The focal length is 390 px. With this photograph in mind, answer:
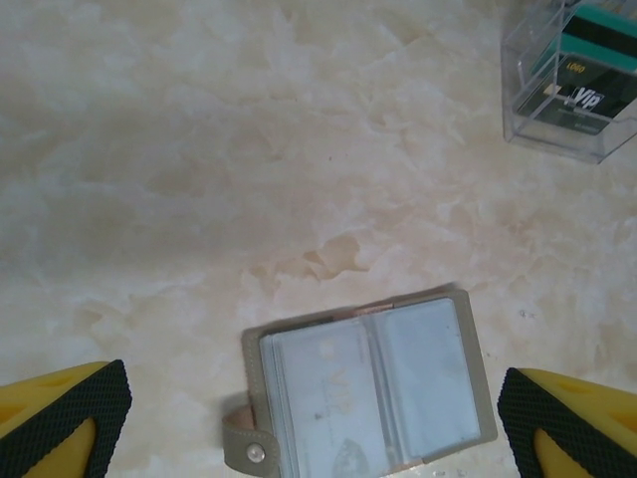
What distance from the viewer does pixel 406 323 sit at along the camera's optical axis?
25.9cm

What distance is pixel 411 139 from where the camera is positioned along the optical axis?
295 millimetres

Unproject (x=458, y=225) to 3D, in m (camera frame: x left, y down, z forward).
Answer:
(-0.110, -0.013, 0.294)

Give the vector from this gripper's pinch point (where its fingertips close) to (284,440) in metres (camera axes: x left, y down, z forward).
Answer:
(0.017, 0.079, 0.129)

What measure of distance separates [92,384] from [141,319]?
149 mm

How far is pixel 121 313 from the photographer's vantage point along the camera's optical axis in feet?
0.713

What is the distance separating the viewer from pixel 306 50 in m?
0.282

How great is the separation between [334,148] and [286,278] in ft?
0.320

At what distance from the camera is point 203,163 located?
245mm

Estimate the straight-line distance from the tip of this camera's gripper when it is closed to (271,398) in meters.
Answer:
0.145

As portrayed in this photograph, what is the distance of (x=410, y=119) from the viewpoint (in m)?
0.298

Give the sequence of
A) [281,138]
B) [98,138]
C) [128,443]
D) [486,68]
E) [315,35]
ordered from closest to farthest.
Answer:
[128,443] → [98,138] → [281,138] → [315,35] → [486,68]

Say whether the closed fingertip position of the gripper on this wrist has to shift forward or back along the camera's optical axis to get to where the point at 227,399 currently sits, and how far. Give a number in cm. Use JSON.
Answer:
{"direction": "forward", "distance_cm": 13.2}

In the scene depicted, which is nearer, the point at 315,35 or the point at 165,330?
the point at 165,330

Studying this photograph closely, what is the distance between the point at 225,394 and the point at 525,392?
179 mm

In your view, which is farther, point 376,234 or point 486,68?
point 486,68

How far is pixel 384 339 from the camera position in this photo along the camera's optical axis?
0.252m

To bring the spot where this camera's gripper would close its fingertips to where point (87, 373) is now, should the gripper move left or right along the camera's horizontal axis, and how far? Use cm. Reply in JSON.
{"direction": "left", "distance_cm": 4.8}

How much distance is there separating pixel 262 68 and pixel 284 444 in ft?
0.789

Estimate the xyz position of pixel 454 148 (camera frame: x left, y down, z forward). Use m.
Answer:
(-0.111, -0.073, 0.305)

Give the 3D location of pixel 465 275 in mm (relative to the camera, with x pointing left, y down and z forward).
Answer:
(-113, 24, 288)

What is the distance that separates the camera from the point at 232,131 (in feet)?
0.836

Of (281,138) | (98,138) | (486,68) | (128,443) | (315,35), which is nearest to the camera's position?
(128,443)

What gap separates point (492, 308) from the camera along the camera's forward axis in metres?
0.290

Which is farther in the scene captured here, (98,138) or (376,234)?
(376,234)

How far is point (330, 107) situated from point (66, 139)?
169 millimetres

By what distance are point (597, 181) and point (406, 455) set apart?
0.954ft
